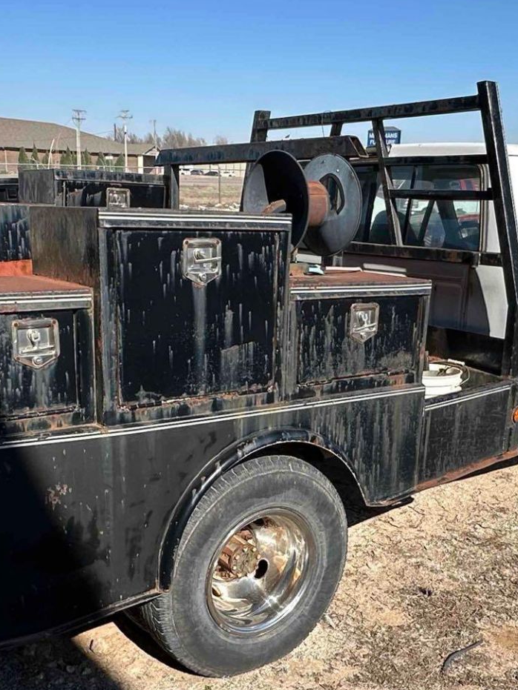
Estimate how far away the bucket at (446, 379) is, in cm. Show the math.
Edge pixels: (422, 379), (465, 379)
Real size ≈ 20.2 cm
Size in the image = 465 − 422 = 43 px
Focal length ≈ 840 px
Distance = focal length × real size ÷ size in the image = 840 × 20.2 ÷ 43 = 394.6 cm
